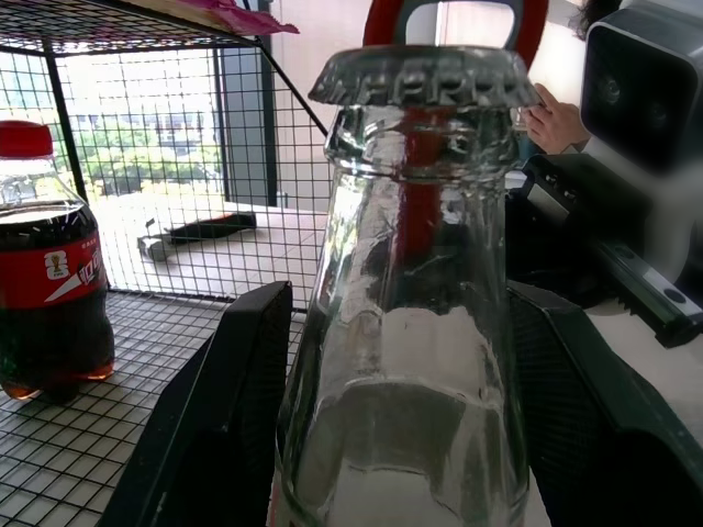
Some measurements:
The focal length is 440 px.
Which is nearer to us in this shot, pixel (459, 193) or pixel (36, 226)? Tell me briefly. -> Pixel (459, 193), I think.
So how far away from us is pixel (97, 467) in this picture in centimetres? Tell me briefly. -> Depth: 21.1 cm.
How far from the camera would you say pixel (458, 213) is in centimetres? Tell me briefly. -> Depth: 7.4 cm.
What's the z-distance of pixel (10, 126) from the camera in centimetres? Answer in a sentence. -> It's about 20.9 cm away.
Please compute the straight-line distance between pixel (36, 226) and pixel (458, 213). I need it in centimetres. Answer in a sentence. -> It comes to 23.1 cm.
